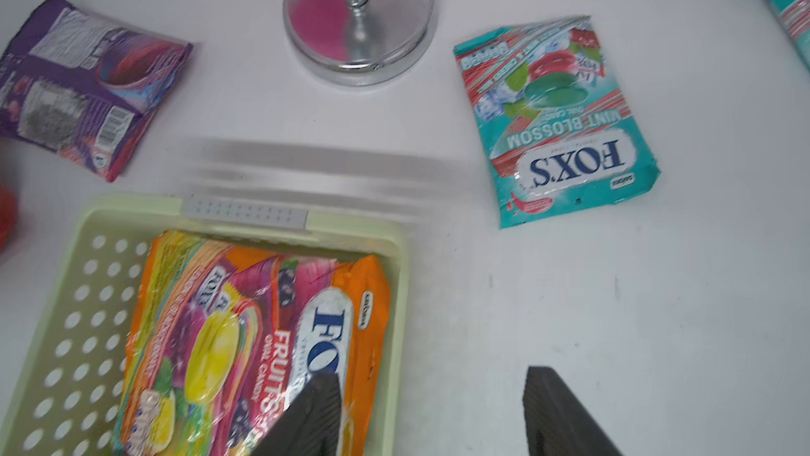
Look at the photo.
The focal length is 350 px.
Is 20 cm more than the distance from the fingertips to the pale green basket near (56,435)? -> no
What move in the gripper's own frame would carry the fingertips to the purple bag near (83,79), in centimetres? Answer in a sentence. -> The fingertips will meet the purple bag near (83,79) after a gripper-frame move of 30.6 cm left, 2.1 cm up and 26.4 cm forward.
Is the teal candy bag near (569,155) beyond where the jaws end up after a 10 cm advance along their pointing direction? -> yes
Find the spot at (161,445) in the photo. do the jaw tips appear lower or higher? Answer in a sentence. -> The jaw tips are higher in the photo.
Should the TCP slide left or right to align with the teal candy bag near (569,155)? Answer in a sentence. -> The teal candy bag near (569,155) is positioned to the gripper's right.
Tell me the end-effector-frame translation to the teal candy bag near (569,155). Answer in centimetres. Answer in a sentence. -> The TCP reaches the teal candy bag near (569,155) after a tool-frame translation of 12.8 cm right, 2.2 cm down and 20.2 cm forward.
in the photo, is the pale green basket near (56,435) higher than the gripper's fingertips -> No.
